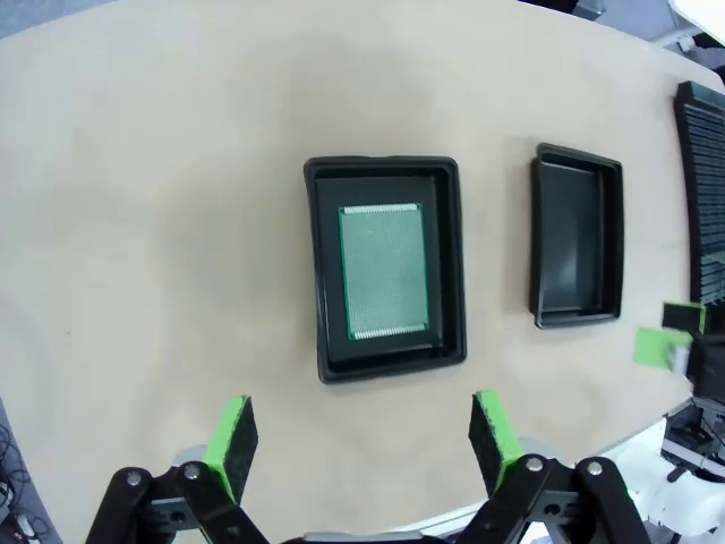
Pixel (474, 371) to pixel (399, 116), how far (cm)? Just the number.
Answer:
26.8
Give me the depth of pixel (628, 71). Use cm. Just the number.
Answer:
43.7
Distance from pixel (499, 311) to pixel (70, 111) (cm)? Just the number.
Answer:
47.3
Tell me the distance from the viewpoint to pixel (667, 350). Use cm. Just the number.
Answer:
19.2
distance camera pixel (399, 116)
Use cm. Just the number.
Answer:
36.6
